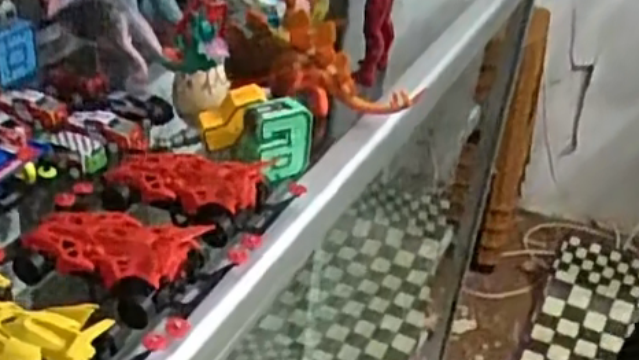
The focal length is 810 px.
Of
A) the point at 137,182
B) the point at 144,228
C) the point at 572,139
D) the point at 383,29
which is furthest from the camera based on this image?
the point at 572,139

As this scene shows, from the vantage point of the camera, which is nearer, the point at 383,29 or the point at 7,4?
the point at 7,4

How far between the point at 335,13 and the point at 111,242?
0.968 meters

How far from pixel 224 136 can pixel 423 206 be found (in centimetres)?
190.0

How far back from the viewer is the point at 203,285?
0.503m

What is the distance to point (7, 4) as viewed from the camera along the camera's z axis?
2.345ft

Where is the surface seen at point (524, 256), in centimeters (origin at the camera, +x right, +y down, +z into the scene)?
(62.0, 23.7, 254.7)

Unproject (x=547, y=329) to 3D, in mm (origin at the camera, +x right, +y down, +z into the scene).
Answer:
(614, 407, 2255)

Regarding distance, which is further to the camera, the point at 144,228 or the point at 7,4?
the point at 7,4

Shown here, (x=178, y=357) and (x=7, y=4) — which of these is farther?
(x=7, y=4)

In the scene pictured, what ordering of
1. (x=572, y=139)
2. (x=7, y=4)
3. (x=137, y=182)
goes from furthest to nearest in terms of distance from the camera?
(x=572, y=139) → (x=7, y=4) → (x=137, y=182)

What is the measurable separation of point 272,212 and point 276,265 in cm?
5.6

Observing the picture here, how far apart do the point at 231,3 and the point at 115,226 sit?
40.7 centimetres

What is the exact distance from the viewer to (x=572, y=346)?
2195mm

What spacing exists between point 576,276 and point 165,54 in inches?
70.18

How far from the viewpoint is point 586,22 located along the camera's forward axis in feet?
7.887

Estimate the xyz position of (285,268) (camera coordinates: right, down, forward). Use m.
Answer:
(-0.024, 0.061, 0.557)

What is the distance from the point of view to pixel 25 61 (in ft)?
2.482

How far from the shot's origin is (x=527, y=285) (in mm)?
2430

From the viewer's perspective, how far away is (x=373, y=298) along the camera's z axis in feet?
7.630

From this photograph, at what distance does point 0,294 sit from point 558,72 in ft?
7.360

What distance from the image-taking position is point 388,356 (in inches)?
82.50

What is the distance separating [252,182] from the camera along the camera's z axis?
565 millimetres
